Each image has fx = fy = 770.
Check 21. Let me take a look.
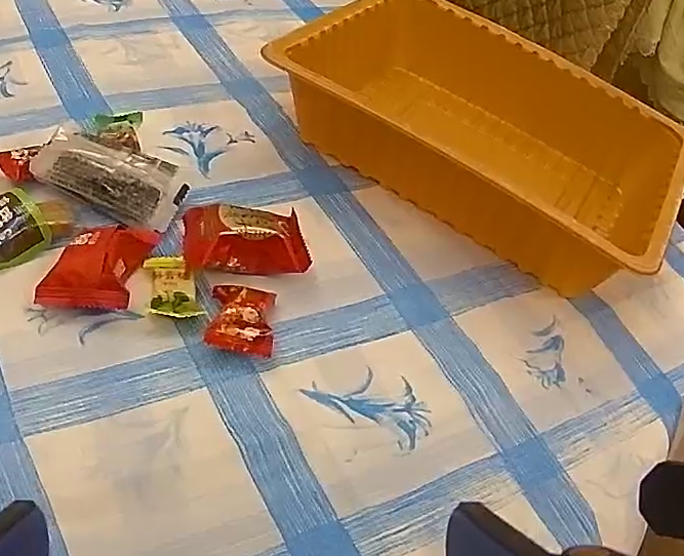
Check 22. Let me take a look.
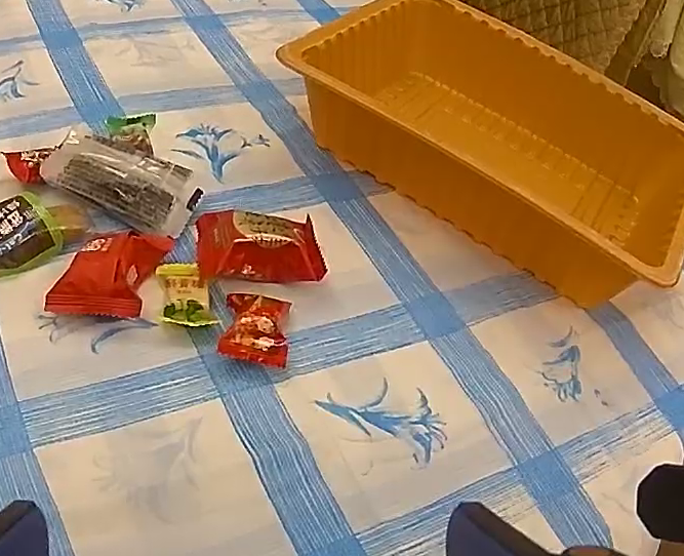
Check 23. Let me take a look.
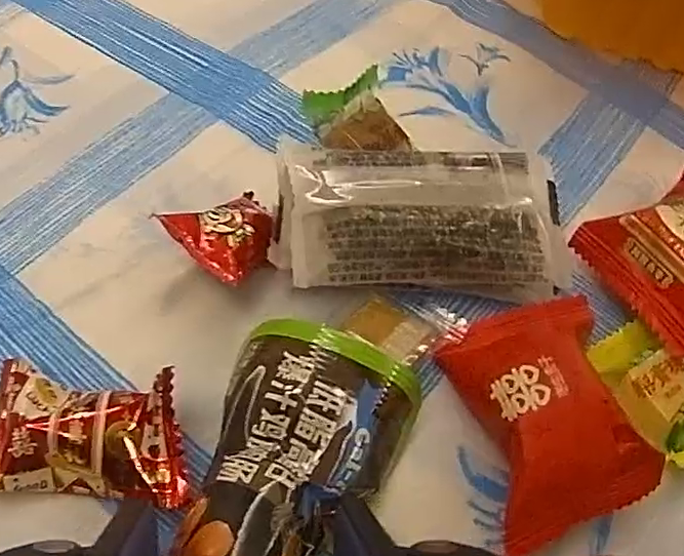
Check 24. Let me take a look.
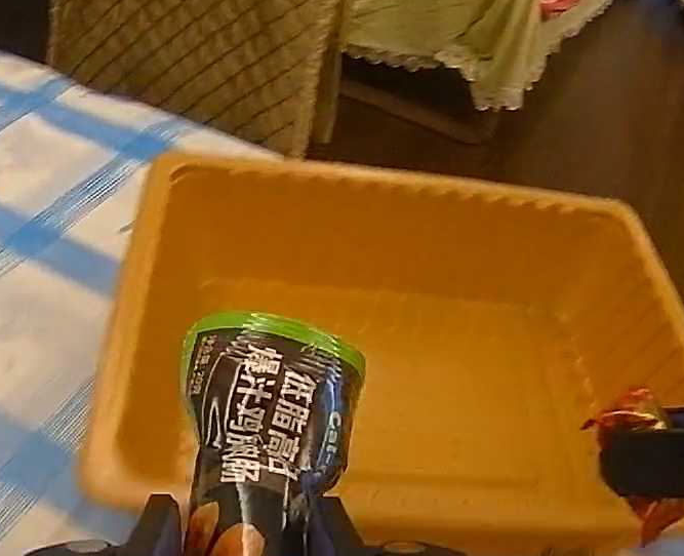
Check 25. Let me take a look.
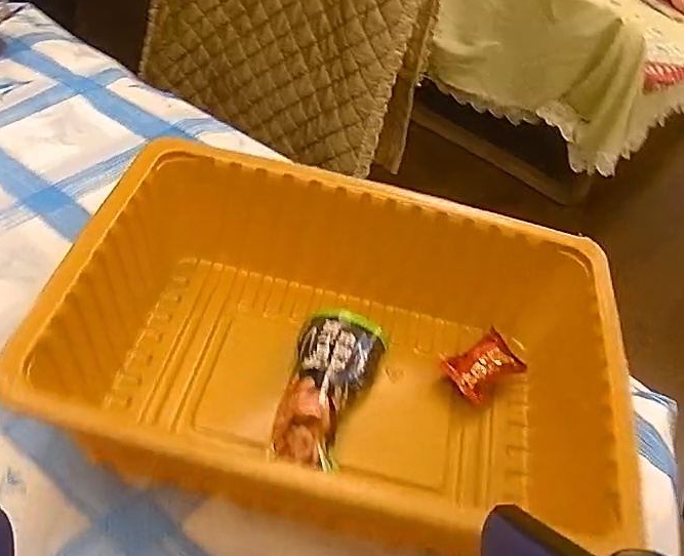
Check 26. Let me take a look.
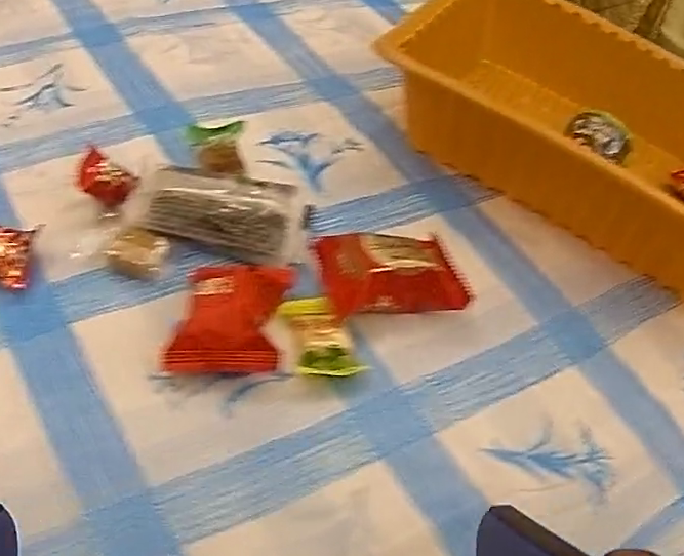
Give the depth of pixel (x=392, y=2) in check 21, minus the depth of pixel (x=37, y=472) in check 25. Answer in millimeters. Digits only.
262
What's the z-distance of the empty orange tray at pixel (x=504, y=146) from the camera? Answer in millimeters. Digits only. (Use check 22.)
572
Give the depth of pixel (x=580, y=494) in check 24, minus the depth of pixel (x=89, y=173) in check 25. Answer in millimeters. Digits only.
-157
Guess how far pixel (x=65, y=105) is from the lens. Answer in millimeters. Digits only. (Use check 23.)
256
